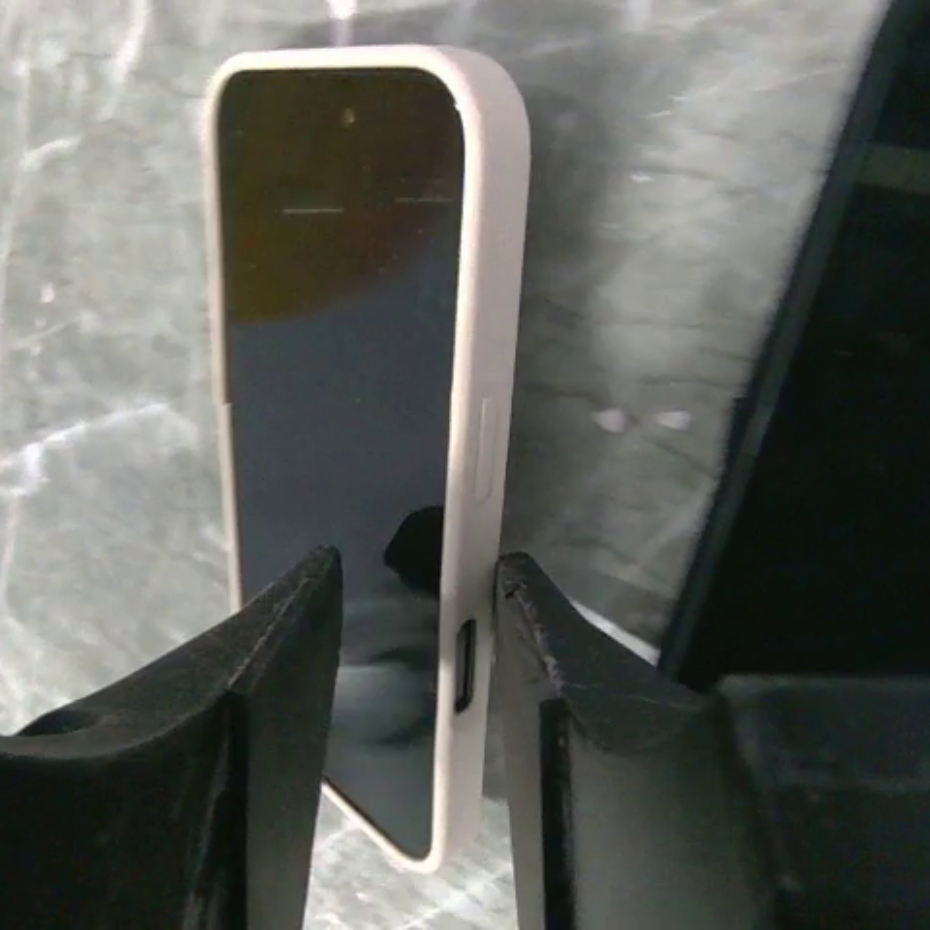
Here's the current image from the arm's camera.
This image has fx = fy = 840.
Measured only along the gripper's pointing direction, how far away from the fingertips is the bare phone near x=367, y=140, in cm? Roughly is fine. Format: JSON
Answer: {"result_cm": 4}
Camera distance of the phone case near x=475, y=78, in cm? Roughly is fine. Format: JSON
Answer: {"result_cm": 12}
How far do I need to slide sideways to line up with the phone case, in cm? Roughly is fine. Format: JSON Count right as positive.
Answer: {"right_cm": 1}
